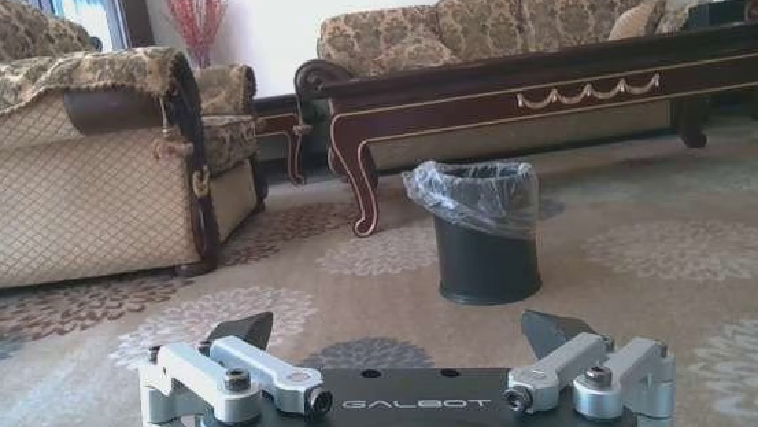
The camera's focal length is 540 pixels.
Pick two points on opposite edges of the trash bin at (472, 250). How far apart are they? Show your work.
True size ≈ 31.0 cm
Edges: (470, 165), (474, 304)
Size in pixels = sqrt((474 - 470)^2 + (304 - 165)^2) = 139 px
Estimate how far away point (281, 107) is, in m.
2.958
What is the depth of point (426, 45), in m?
3.257
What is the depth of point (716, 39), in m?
1.675
